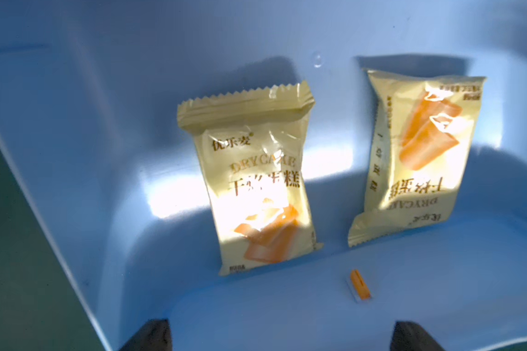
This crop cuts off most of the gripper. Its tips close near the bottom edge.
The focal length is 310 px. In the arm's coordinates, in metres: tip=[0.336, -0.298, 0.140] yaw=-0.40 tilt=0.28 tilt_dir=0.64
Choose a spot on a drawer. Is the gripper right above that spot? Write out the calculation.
Drawer: pixel (132, 42)
Spot straight below the gripper: (263, 235)
Offset right in the image ≈ -0.059 m
Offset up in the image ≈ 0.091 m
Image right, in the arm's axes = (cos(yaw), sin(yaw)) = (cos(-0.40), sin(-0.40)) = (0.921, -0.389)
Image up, in the arm's axes = (-sin(yaw), cos(yaw)) = (0.389, 0.921)
Move = offset right · image right + offset up · image up = -0.059 · (0.921, -0.389) + 0.091 · (0.389, 0.921) = (-0.019, 0.107) m
New position = tip + move = (0.336, -0.298) + (-0.019, 0.107) = (0.317, -0.191) m
Distance to move = √((-0.019)² + 0.107²) = 0.109 m
Lined up (within 0.02 m)? 0.109 ≥ 0.02, so no
